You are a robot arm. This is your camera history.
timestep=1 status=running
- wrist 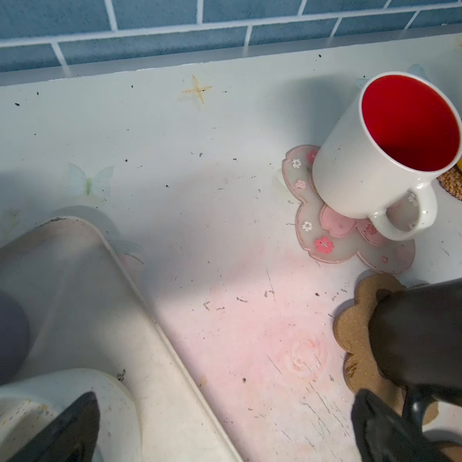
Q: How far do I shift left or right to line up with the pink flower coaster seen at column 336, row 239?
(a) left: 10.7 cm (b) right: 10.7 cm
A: b
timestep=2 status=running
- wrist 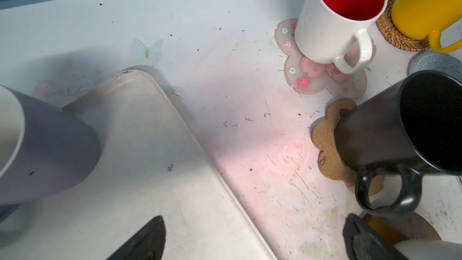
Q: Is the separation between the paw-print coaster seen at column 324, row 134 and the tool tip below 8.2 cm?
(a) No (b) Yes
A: a
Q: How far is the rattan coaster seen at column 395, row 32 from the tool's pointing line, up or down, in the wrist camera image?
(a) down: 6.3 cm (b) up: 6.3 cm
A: b
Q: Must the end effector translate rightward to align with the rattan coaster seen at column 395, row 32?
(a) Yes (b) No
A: a
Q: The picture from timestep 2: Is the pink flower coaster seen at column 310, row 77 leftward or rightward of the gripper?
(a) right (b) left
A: a
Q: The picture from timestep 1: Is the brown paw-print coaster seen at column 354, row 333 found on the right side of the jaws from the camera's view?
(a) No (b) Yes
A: b
